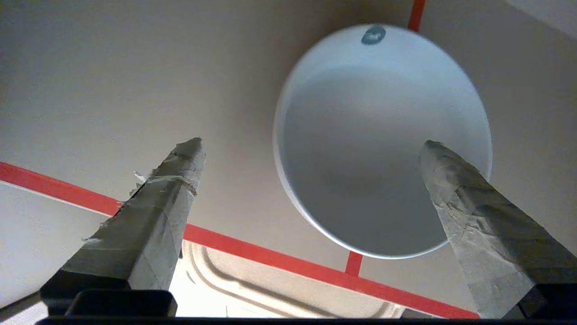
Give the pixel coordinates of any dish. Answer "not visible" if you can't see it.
383,149

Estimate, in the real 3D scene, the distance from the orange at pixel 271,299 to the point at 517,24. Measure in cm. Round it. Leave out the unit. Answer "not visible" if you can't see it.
not visible

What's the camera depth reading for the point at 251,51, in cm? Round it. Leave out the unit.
19

